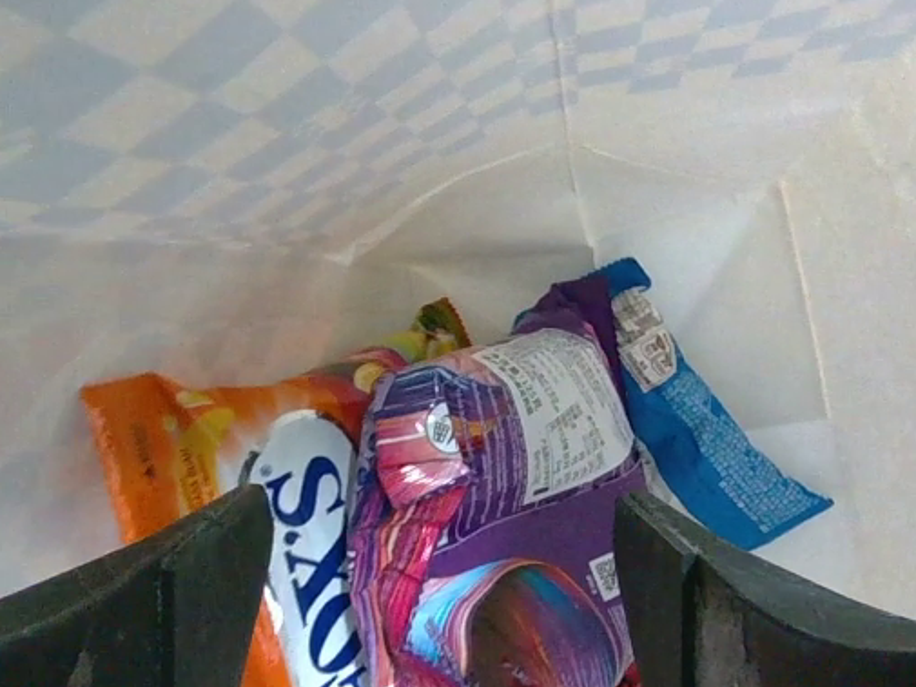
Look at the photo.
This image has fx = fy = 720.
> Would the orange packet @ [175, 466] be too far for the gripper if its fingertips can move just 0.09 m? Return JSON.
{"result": false}
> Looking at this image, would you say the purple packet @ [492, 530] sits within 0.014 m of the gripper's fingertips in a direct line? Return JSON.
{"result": false}
